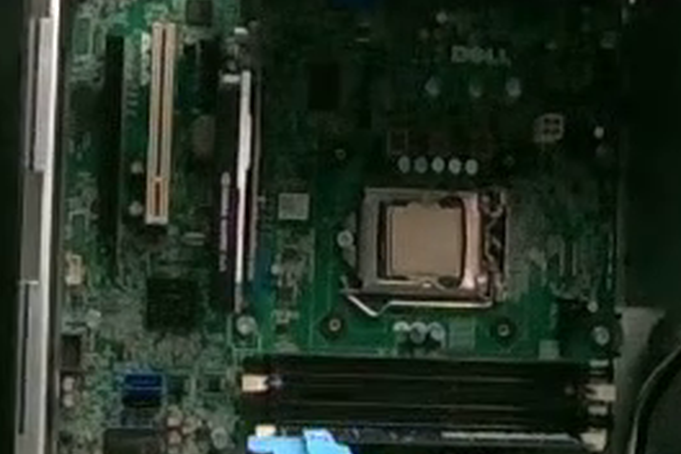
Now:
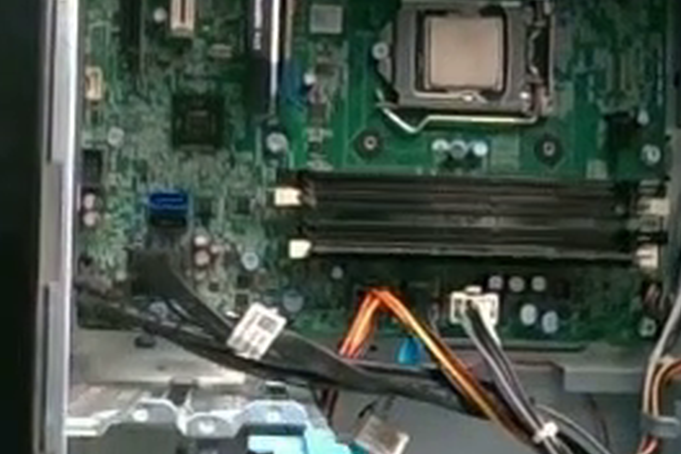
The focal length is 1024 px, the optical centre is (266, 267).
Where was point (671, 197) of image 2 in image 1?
[620, 376]
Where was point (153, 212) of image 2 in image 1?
[128, 392]
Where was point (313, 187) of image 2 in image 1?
[279, 369]
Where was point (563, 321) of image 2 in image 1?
out of view
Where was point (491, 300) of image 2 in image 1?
out of view
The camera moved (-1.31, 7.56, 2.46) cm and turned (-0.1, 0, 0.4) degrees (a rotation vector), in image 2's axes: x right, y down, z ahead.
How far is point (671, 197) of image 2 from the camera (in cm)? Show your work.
In image 1: (620, 376)
Lens distortion: small
Corrected for the turn = (620, 376) rotated by (0.1, 0, -0.4) degrees = (621, 372)
Disparity in y = 372 − 197 = 175 px
Pixels from centre = 372 − 267 = 105 px
Depth = (focal length × move down − pixels from centre × move ahead) / disparity = (1024 × 7.56 − 105 × 2.46) / 175 = (7741.44 − 258.3) / 175 = 7483.14 / 175 = 42.8 cm
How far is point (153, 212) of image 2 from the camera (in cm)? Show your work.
In image 1: (128, 392)
Lens distortion: small
Corrected for the turn = (128, 392) rotated by (0.1, 0, -0.4) degrees = (129, 391)
Disparity in y = 391 − 212 = 179 px
Pixels from centre = 391 − 267 = 124 px
Depth = (focal length × move down − pixels from centre × move ahead) / disparity = (1024 × 7.56 − 124 × 2.46) / 179 = (7741.44 − 305.04) / 179 = 7436.4 / 179 = 41.5 cm
